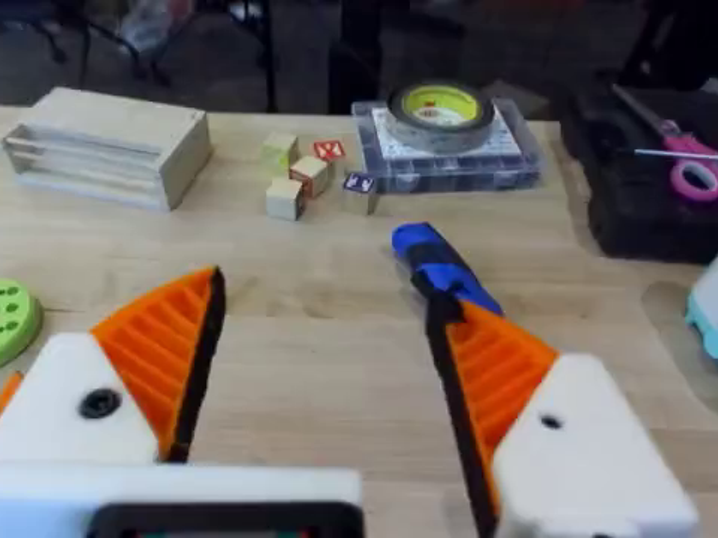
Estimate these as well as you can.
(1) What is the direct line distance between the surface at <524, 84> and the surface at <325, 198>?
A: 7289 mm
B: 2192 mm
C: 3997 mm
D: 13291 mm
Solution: B
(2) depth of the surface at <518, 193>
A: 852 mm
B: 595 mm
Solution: B
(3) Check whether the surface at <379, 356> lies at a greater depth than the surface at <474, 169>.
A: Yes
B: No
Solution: B
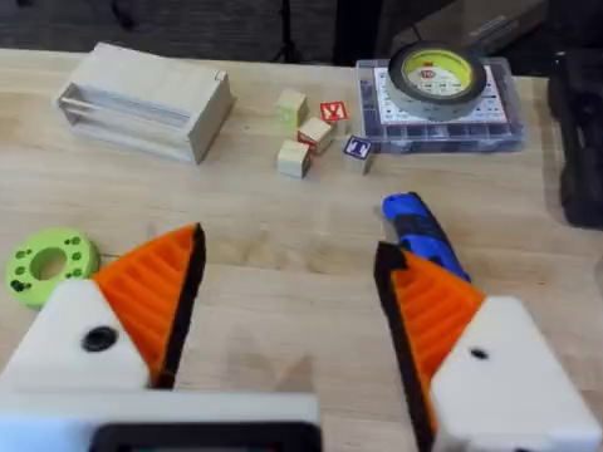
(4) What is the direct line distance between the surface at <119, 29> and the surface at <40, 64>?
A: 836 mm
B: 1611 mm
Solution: B
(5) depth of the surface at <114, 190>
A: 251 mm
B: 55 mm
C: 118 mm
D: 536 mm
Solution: D
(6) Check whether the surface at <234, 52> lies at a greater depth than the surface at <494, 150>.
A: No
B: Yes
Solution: B
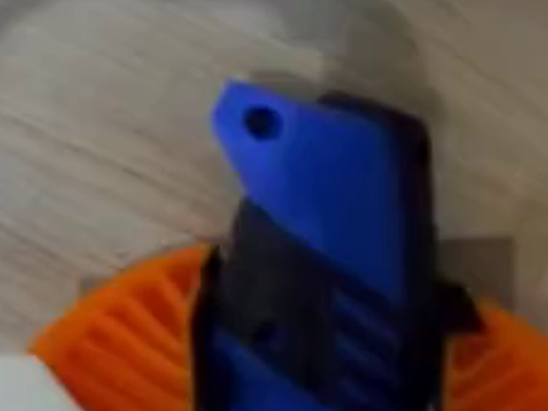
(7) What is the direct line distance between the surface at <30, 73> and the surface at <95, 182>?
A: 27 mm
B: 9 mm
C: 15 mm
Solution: A
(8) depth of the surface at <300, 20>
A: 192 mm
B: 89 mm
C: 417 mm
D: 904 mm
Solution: A
